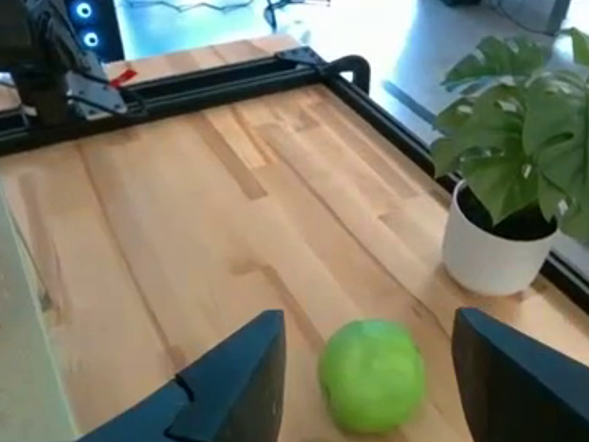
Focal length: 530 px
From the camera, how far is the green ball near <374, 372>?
About 0.348 meters.
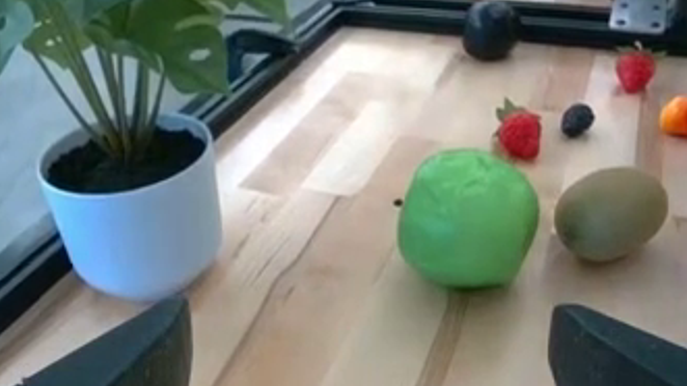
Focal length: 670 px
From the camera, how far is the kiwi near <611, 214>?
About 0.384 meters.
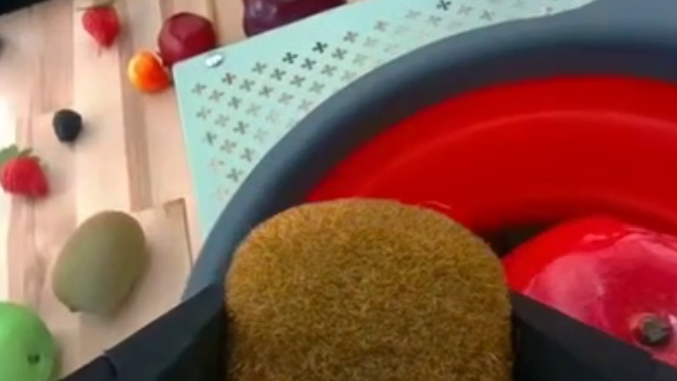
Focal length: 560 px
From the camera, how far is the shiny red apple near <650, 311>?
About 0.133 meters.
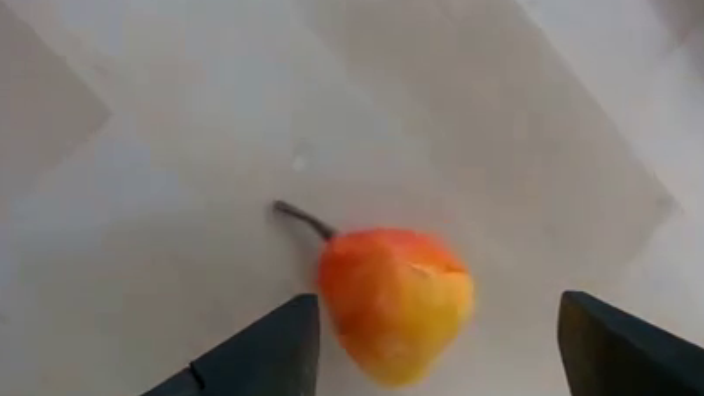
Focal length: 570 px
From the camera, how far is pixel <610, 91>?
About 0.146 meters.
